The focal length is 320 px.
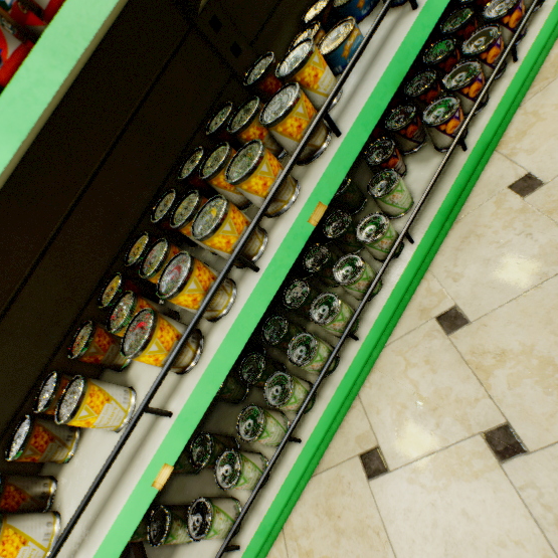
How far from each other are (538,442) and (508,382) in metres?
0.18

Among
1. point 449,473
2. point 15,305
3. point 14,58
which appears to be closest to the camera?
point 14,58

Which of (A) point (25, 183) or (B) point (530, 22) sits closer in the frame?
(A) point (25, 183)

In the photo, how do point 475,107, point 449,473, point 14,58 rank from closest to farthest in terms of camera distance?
point 14,58, point 449,473, point 475,107

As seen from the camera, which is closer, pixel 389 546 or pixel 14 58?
pixel 14 58

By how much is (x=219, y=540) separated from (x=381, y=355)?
101 cm

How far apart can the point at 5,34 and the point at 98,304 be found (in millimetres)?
797

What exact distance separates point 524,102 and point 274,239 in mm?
1426

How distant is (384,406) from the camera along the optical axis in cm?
124

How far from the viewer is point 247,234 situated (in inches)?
33.8

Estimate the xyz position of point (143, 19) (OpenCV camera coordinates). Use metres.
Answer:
(-0.44, -0.83, 1.09)

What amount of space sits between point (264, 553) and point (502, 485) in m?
0.94

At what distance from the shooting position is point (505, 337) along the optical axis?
1.09m

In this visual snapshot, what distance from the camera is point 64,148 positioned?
1052 millimetres

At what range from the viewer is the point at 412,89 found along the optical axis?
153 cm

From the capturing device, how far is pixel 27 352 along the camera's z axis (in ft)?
3.68

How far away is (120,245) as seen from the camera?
1214 millimetres

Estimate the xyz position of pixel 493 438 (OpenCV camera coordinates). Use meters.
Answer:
(0.68, 0.51, 0.98)

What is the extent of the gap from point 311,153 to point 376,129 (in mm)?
842

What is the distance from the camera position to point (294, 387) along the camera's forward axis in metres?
1.19

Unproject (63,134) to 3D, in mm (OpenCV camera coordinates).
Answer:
(-671, -448, 1043)

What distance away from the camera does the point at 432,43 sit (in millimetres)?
1686

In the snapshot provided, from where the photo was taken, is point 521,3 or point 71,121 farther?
point 521,3
